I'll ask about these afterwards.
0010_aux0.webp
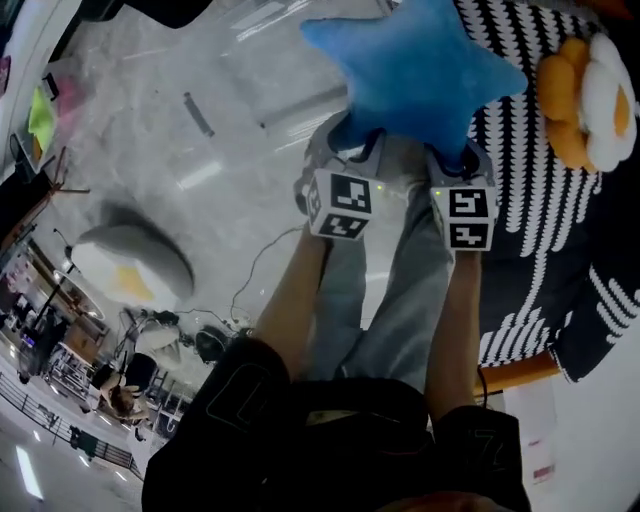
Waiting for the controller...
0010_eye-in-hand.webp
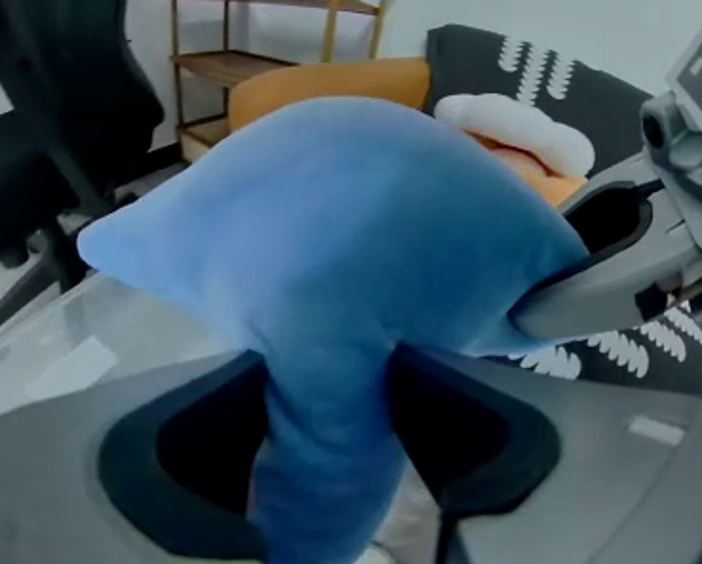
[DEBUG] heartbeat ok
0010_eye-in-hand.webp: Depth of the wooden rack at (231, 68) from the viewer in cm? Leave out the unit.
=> 68.9
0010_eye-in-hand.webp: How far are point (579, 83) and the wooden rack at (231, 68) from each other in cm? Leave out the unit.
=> 97.2
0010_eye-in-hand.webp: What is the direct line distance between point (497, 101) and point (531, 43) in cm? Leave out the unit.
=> 36.4
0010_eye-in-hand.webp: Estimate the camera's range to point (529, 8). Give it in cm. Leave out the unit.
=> 44.6
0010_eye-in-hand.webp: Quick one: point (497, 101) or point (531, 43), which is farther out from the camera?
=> point (531, 43)
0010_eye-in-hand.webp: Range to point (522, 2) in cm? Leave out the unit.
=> 44.4
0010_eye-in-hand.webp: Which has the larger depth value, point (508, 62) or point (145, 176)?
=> point (145, 176)
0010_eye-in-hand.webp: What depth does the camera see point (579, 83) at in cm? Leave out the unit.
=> 47.0
